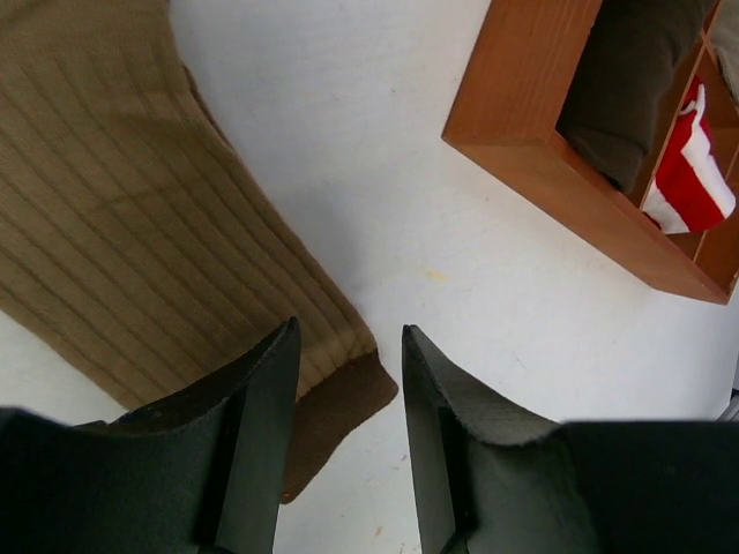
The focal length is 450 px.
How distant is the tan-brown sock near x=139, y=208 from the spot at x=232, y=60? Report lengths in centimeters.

5 centimeters

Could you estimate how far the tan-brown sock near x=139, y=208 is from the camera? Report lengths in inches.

5 inches

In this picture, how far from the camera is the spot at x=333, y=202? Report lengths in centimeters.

17 centimeters

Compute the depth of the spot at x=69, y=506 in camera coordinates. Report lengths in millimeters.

41 millimeters

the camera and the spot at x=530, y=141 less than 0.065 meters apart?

no

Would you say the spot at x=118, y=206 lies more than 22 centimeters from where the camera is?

no

